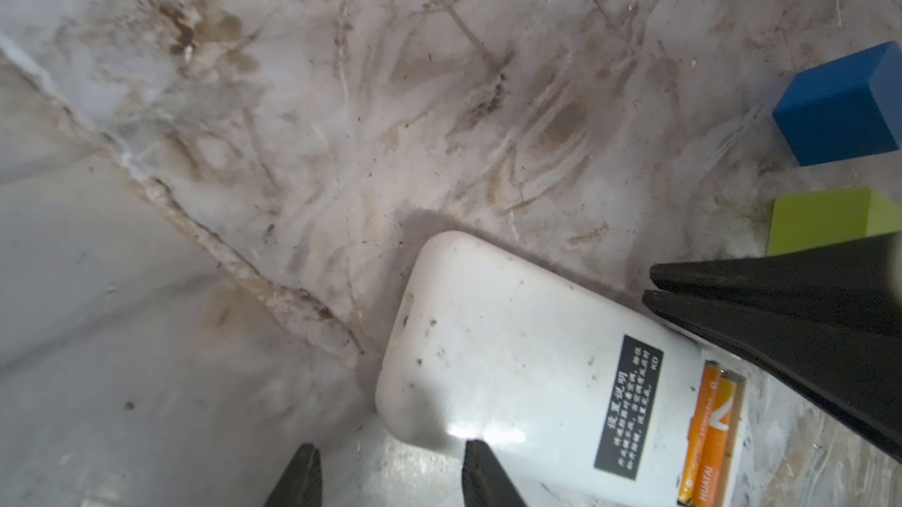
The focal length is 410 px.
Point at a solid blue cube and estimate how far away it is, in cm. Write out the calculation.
Position in the image: (850, 104)
Endpoints: (832, 61), (864, 155)
Size in the image = sqrt((864 - 832)^2 + (155 - 61)^2) = 99 px
True size: about 3.9 cm
Depth = focal length * true size / size in the image = 410 * 3.9 / 99 = 16.2 cm
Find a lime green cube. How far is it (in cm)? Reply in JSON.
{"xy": [830, 217], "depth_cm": 16.0}
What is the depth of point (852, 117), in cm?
16.2
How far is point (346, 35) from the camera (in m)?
0.119
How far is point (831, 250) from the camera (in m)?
0.102
